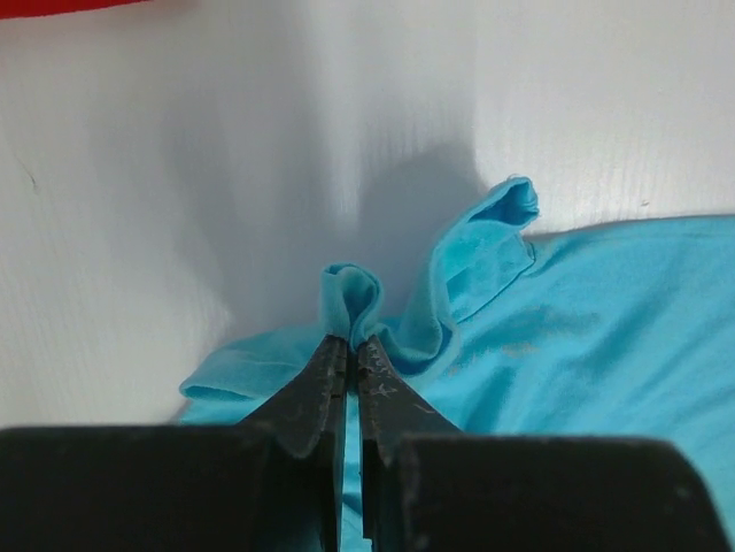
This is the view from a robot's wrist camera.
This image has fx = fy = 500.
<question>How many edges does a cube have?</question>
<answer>Twelve edges</answer>
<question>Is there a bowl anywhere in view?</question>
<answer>No, there is no bowl in view.</answer>
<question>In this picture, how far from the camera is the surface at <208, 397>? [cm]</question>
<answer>23.1 cm.</answer>
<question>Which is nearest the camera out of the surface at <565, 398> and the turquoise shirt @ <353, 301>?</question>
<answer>The turquoise shirt @ <353, 301>.</answer>
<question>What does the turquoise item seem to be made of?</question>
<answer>Soft fabric</answer>
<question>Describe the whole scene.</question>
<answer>A black two-fingered gripper reaches in from the bottom of the view and pinches a piece of turquoise cloth. The cloth lies on a pale surface, with some folds standing up around the fingertips. A bit of something red shows at the top left corner.</answer>
